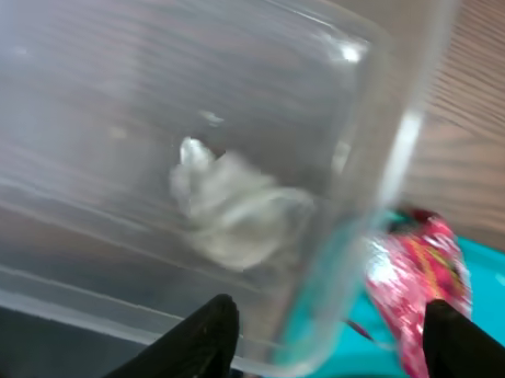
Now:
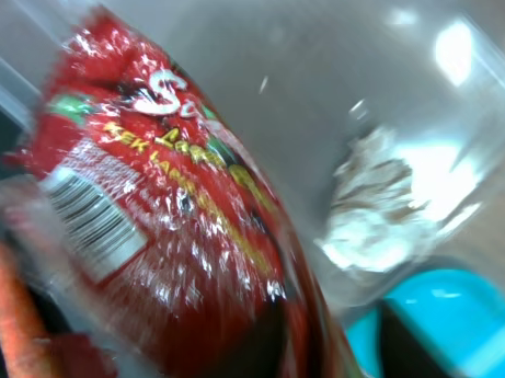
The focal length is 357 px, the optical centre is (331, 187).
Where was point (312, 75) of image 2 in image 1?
[162, 103]
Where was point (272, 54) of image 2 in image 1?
[119, 101]
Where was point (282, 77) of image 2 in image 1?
[137, 117]
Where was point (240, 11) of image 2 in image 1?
[73, 76]
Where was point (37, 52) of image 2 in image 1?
out of view
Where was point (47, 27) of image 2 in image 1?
out of view
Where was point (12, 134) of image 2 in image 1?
out of view
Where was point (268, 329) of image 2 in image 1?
on the gripper
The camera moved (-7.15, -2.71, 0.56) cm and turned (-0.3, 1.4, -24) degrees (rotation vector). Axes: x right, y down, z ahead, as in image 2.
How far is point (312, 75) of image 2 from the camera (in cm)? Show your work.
Match in image 1: (162, 103)
Lens distortion: small
Corrected for the turn = (162, 103) rotated by (0.3, -1.4, 24) degrees = (201, 36)
Disparity in x = 201 - 312 = -111 px
Pixels from centre = 201 - 331 = -130 px
Depth = (focal length * move right - pixels from centre * move ahead) / disparity = (357 * (-7.15) - (-130) * 0.56) / (-111) = (-2552.55 - (-72.8)) / (-111) = -2479.75 / (-111) = 22.3 cm
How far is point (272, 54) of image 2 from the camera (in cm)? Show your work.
Match in image 1: (119, 101)
Lens distortion: small
Corrected for the turn = (119, 101) rotated by (0.3, -1.4, 24) degrees = (162, 16)
Disparity in x = 162 - 272 = -110 px
Pixels from centre = 162 - 331 = -169 px
Depth = (focal length * move right - pixels from centre * move ahead) / disparity = (357 * (-7.15) - (-169) * 0.56) / (-110) = (-2552.55 - (-94.64)) / (-110) = -2457.91 / (-110) = 22.3 cm
